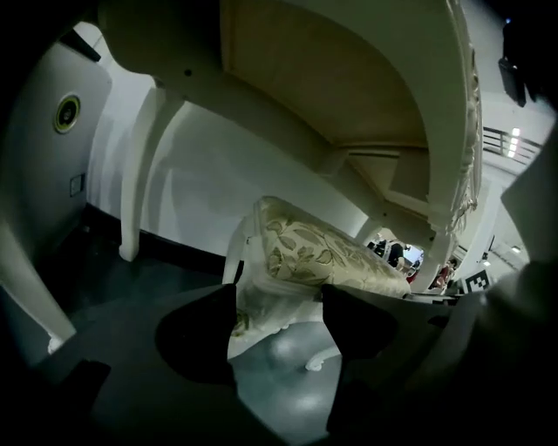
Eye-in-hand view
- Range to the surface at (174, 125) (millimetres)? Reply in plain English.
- Depth: 259 millimeters.
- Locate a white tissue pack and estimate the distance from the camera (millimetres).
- I'd need a view that shows the white tissue pack, and this one doesn't.
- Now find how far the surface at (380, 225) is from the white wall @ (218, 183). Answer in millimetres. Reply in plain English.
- Looks like 690 millimeters.
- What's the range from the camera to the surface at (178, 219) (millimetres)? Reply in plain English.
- I'd say 379 millimeters.
